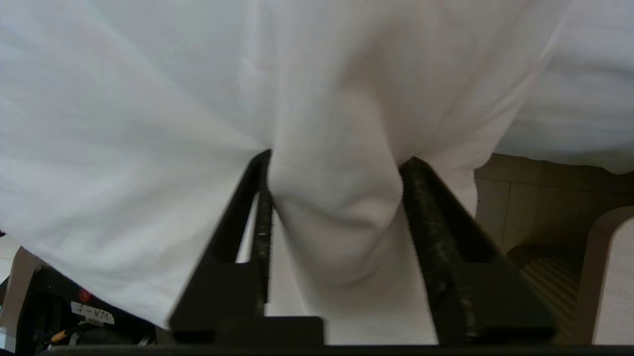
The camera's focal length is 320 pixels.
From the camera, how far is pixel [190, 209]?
16.4 cm

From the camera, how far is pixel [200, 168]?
15.8 cm

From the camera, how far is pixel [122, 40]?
14.2 cm

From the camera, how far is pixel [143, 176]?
16.4 cm

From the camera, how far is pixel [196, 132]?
15.0 cm

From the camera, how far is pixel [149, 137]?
15.7 cm

